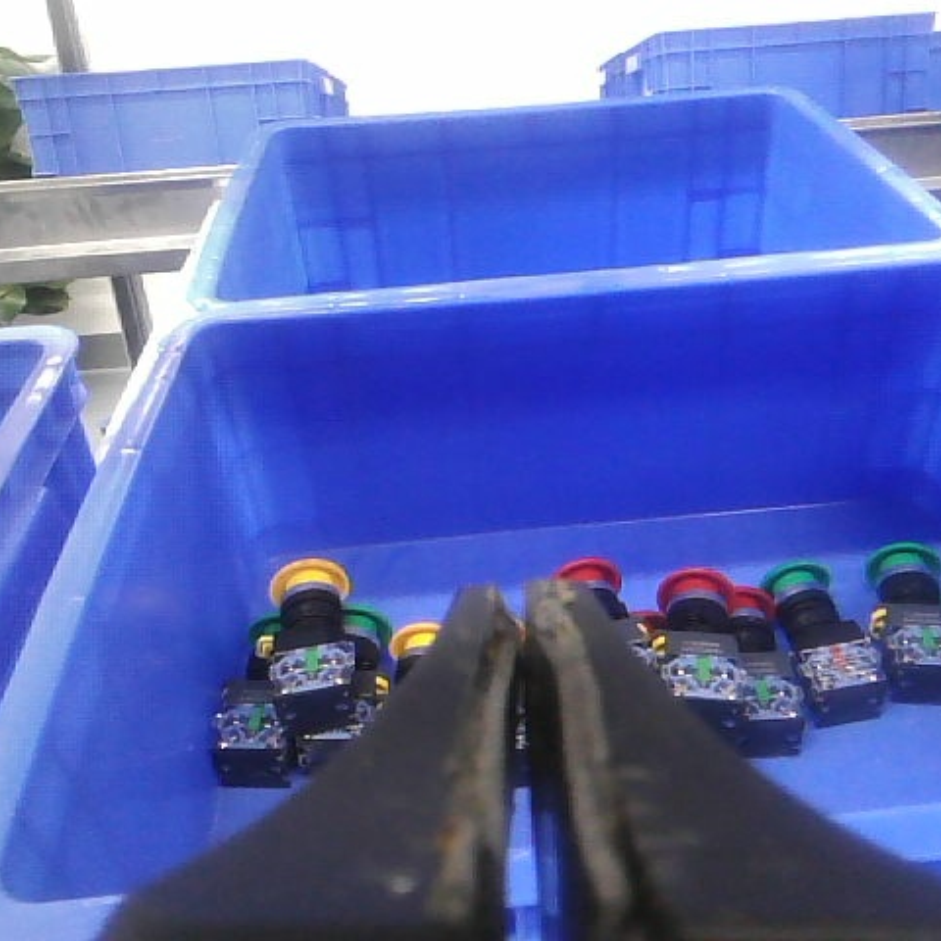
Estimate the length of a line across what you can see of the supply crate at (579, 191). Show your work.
True size ≈ 42.9 cm
Edges: (213, 223), (901, 172)
Size in the image = sqrt((901 - 213)^2 + (223 - 172)^2) = 690 px
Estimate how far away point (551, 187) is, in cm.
78.8
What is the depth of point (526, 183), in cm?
78.5
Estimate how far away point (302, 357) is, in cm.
49.1
